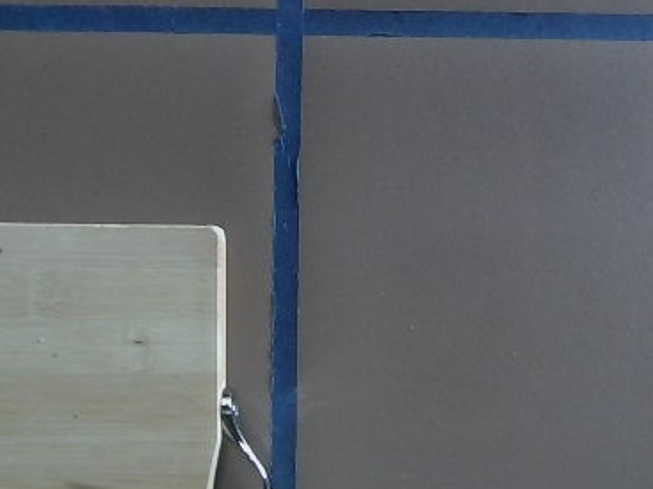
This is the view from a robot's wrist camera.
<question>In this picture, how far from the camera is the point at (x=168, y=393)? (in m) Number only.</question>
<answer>0.313</answer>
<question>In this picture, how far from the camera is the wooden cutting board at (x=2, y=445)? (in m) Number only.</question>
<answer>0.315</answer>
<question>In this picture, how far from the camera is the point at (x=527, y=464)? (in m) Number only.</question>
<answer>0.321</answer>
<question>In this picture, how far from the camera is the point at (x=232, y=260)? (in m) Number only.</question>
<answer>0.323</answer>
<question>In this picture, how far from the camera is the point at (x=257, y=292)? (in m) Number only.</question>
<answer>0.323</answer>
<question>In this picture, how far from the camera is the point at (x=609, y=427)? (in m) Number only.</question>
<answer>0.320</answer>
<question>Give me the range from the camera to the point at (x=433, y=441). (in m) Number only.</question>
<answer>0.323</answer>
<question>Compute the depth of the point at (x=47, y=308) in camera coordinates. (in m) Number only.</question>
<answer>0.314</answer>
